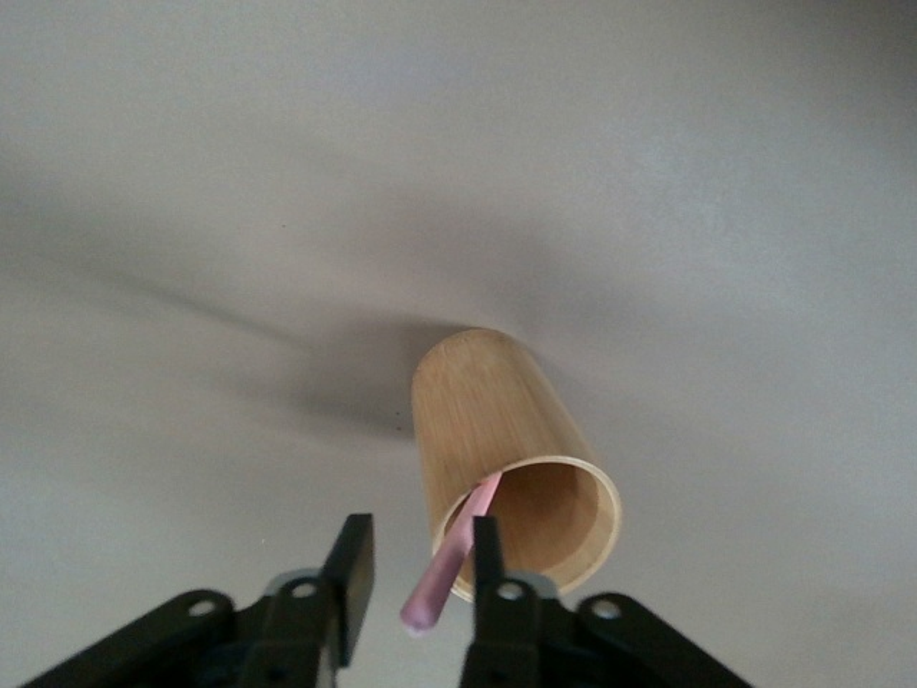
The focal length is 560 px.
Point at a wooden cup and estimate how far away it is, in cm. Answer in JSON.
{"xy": [489, 414], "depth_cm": 24.6}
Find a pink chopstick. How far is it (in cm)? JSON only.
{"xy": [421, 609], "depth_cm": 12.6}
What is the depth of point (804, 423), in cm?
39.6
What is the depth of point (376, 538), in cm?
37.7
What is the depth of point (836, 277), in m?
0.348
